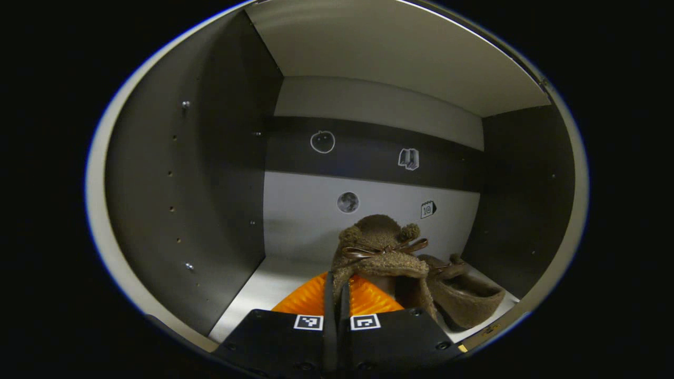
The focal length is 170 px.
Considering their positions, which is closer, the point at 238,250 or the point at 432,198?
the point at 238,250

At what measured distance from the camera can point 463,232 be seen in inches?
12.50

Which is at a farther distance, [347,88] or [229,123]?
[347,88]

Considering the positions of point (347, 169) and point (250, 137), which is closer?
point (250, 137)

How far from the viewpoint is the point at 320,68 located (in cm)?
23.0

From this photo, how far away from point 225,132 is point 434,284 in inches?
13.60

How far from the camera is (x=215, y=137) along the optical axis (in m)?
0.13

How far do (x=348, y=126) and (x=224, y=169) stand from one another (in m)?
0.22

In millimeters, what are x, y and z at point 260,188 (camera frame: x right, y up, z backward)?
(-138, 8, -285)

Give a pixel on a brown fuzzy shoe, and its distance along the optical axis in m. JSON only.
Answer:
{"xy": [380, 251], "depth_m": 0.133}

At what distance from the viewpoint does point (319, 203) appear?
12.03 inches

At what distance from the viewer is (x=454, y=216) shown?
31.0 centimetres

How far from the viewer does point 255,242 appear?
27.0 centimetres

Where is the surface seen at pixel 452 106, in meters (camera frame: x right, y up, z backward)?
(0.261, 0.220, -0.263)

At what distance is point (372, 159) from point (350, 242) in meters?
0.19

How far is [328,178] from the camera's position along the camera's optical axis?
296 millimetres

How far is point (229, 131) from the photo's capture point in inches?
6.03

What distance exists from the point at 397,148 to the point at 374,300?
27.7cm
